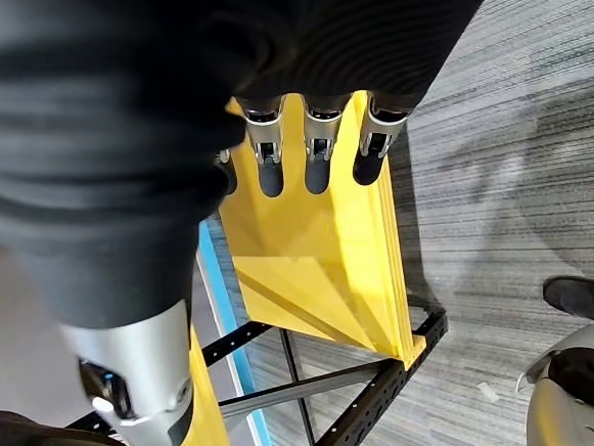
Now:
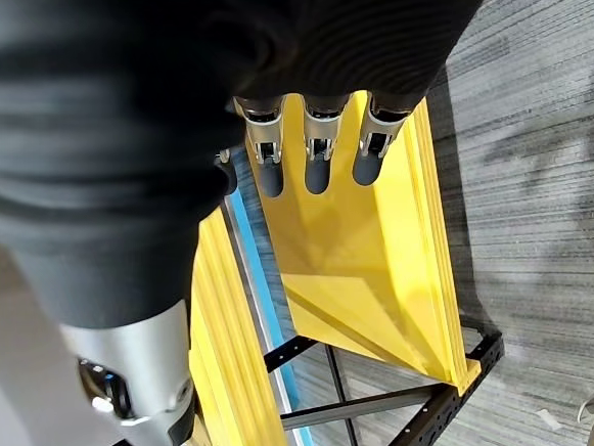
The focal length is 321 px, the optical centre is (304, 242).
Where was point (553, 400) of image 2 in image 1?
[492, 373]
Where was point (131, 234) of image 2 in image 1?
on the gripper
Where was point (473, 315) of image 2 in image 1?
[420, 294]
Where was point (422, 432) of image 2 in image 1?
[369, 406]
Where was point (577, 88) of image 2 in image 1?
[517, 69]
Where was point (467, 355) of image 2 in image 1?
[413, 331]
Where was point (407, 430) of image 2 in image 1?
[354, 405]
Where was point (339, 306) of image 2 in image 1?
[291, 287]
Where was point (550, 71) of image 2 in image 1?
[493, 51]
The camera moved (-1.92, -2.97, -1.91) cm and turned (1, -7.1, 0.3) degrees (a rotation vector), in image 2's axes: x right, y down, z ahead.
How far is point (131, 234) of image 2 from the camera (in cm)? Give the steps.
Same point in image 1: it moves with the camera, so can't triangulate
Estimated depth ≈ 5.2 cm
